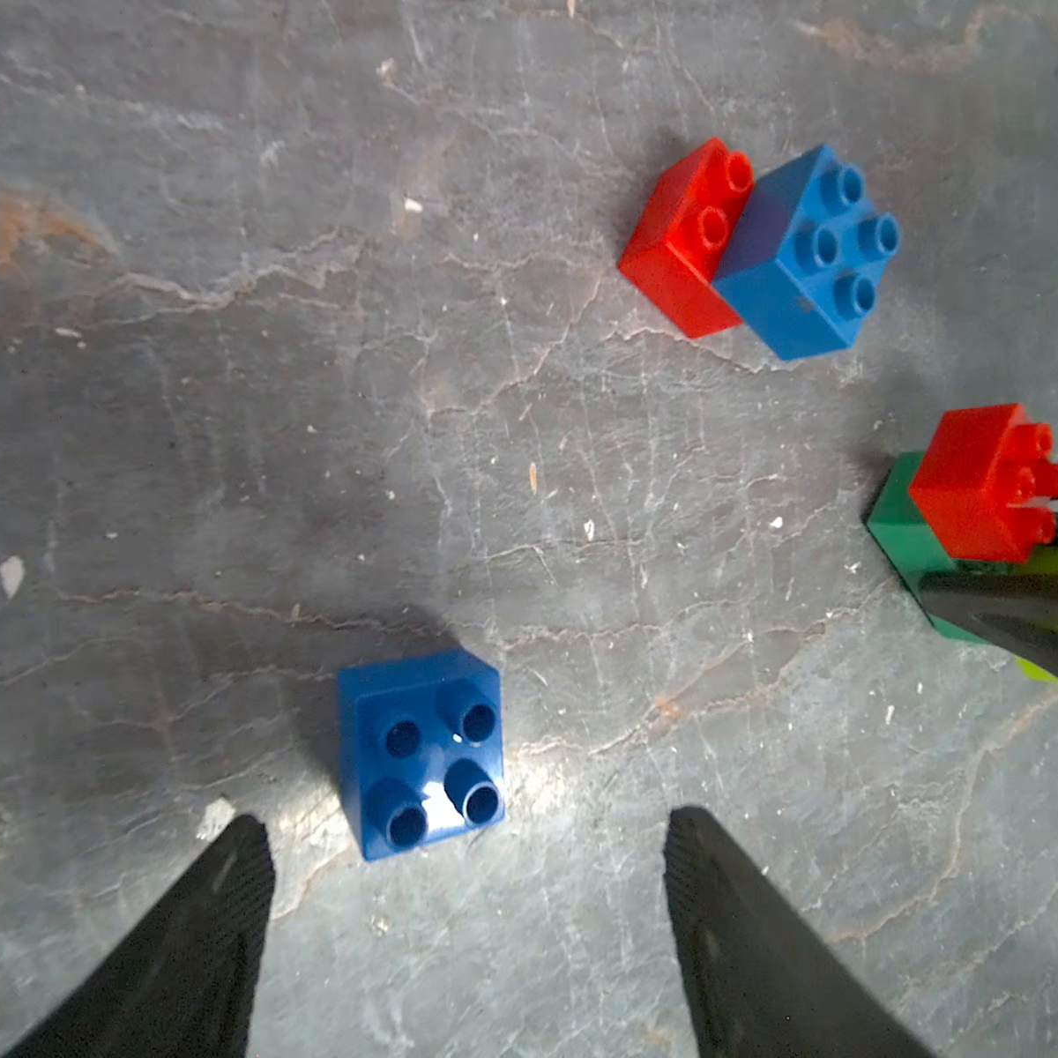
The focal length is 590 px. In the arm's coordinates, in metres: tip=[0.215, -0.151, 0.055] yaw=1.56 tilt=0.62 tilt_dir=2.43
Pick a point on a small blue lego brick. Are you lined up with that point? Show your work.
Small blue lego brick: pixel (813, 244)
Going straight down, the gripper lands at: (414, 790)
Error right in the image: about 0.085 m
Error up in the image: about 0.105 m
Image right, in the arm's axes = (cos(yaw), sin(yaw)) = (cos(1.56), sin(1.56)) = (0.011, 1.000)
Image up, in the arm's axes = (-sin(yaw), cos(yaw)) = (-1.000, 0.011)
Move = error right * image right + error up * image up = 0.085 * (0.011, 1.000) + 0.105 * (-1.000, 0.011) = (-0.104, 0.086) m
Target = tip + move = (0.215, -0.151) + (-0.104, 0.086) = (0.111, -0.065) m
Length of the move = sqrt((-0.104)^2 + 0.086^2) = 0.135 m
Lined up (within 0.02 m)? 0.135 >= 0.02, so no
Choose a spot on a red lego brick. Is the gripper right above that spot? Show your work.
Red lego brick: pixel (989, 475)
Going straight down, the gripper lands at: (414, 790)
Error right in the image: about 0.164 m
Error up in the image: about 0.060 m
Image right, in the arm's axes = (cos(yaw), sin(yaw)) = (cos(1.56), sin(1.56)) = (0.011, 1.000)
Image up, in the arm's axes = (-sin(yaw), cos(yaw)) = (-1.000, 0.011)
Move = error right * image right + error up * image up = 0.164 * (0.011, 1.000) + 0.060 * (-1.000, 0.011) = (-0.058, 0.165) m
Target = tip + move = (0.215, -0.151) + (-0.058, 0.165) = (0.157, 0.014) m
Length of the move = sqrt((-0.058)^2 + 0.165^2) = 0.175 m
Lined up (within 0.02 m)? 0.175 >= 0.02, so no
